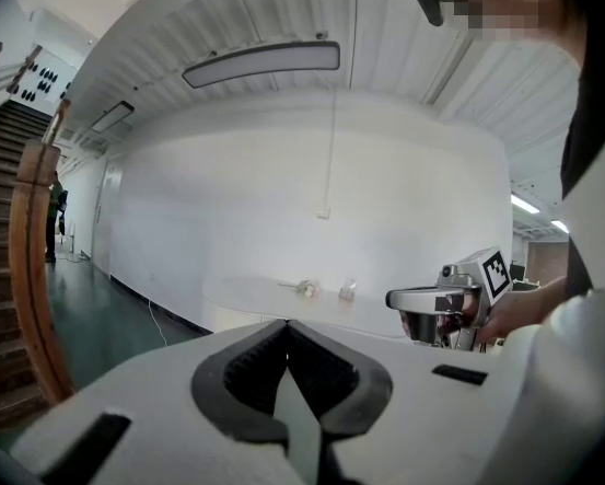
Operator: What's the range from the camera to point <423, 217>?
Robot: I'd say 110.1 centimetres.
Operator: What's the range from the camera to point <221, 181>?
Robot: I'd say 130.7 centimetres.
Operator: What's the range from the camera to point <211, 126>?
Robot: I'd say 133.5 centimetres.
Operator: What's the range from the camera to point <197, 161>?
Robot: I'd say 134.7 centimetres.
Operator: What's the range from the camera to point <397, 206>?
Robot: I'd say 113.1 centimetres.
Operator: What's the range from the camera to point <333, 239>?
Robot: I'd say 118.7 centimetres.
